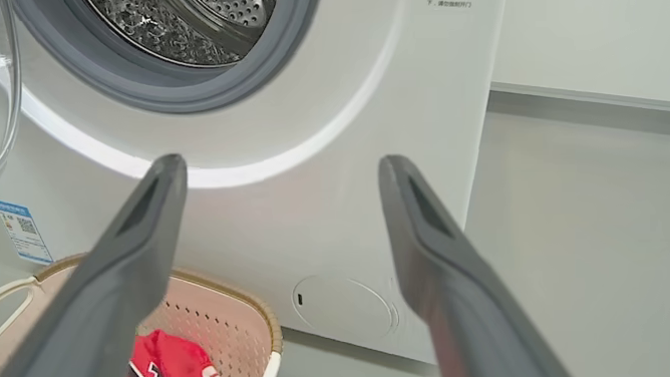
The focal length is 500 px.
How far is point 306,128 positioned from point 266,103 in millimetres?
41

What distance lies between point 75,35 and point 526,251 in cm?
64.2

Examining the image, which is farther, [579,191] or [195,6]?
[579,191]

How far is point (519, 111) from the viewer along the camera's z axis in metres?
1.046

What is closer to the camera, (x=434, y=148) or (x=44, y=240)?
(x=434, y=148)

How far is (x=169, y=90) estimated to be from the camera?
0.434m

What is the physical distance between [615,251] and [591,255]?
0.117 ft

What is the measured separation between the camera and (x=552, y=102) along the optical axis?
1070mm

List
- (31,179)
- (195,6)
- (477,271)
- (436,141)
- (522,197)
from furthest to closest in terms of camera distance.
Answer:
1. (522,197)
2. (195,6)
3. (31,179)
4. (436,141)
5. (477,271)

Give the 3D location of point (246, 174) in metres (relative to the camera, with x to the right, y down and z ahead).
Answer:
(-0.084, -0.012, 0.461)

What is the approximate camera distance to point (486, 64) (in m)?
0.343

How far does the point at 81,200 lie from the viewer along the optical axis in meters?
0.533

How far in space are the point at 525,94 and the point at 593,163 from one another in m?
0.245

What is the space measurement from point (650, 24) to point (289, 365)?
800 mm

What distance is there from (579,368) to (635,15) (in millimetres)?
598

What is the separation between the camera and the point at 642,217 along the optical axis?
0.810 meters

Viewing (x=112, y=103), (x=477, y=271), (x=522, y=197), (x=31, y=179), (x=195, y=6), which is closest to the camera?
(x=477, y=271)

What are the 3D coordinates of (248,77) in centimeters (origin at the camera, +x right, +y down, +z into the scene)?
(-7.3, -9.3, 40.3)

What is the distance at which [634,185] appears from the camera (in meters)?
0.866

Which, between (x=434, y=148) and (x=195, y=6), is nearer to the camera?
(x=434, y=148)

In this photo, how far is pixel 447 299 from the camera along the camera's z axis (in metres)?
0.077

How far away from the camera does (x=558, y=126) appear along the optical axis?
1.004 metres

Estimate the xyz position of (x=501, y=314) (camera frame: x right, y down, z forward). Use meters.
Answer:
(0.023, 0.017, 0.074)
